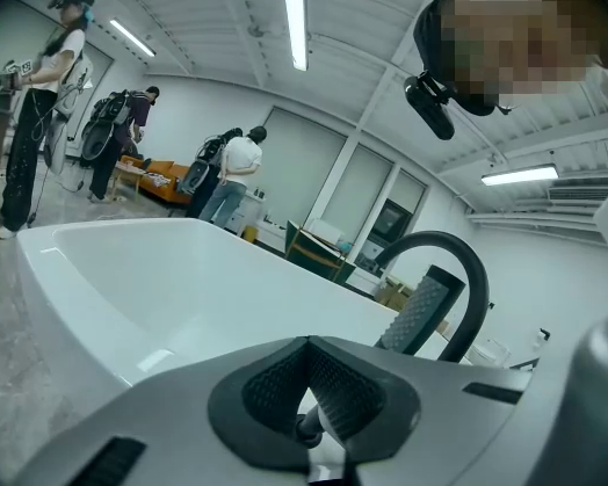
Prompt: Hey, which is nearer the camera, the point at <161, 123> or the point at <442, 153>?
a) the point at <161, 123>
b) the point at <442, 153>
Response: b)

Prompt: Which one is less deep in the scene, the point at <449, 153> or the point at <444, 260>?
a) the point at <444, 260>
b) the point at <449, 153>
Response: b)

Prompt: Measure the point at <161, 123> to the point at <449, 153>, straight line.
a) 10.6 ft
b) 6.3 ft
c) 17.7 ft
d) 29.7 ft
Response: c)

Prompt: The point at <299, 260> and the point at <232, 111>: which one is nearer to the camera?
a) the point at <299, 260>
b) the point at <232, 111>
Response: a)

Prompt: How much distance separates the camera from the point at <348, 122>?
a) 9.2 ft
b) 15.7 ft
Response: a)

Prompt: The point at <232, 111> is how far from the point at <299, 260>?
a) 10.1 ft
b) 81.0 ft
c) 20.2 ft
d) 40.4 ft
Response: a)

